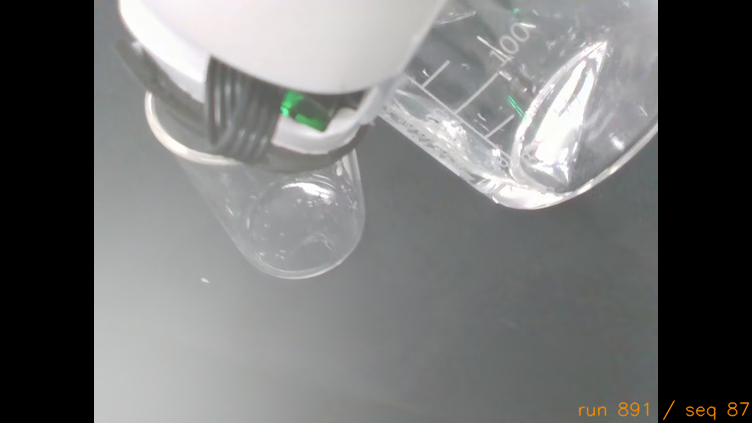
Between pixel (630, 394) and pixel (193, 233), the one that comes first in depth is pixel (630, 394).
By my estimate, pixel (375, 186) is 11 inches from the camera.
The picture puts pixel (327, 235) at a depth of 10 inches.
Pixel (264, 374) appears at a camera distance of 9 inches.
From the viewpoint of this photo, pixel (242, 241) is 10 inches away.
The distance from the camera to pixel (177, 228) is 11 inches.
